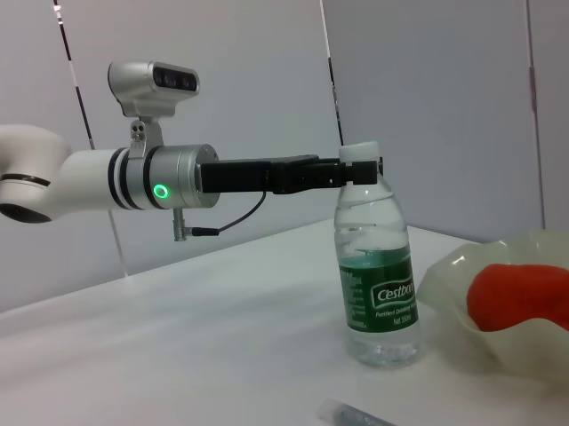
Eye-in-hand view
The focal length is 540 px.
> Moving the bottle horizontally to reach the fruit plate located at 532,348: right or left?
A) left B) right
B
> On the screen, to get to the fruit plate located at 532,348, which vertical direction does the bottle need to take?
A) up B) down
B
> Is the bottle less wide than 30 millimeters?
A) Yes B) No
B
